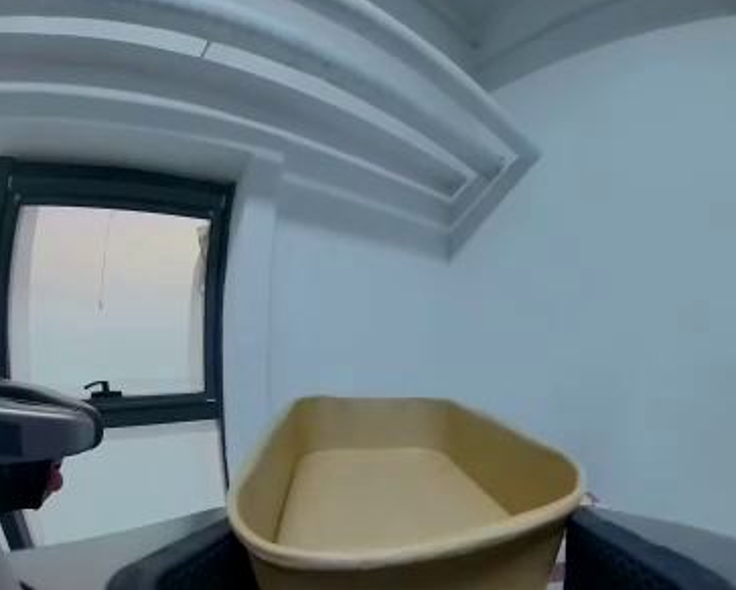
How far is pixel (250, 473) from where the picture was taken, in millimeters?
88 millimeters.
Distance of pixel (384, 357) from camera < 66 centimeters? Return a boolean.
False
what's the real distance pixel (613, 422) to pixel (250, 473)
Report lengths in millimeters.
1234 millimeters.
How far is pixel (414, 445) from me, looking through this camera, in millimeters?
168 millimeters.
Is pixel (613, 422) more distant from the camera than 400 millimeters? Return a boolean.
True
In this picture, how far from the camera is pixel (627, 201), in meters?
0.907 meters.
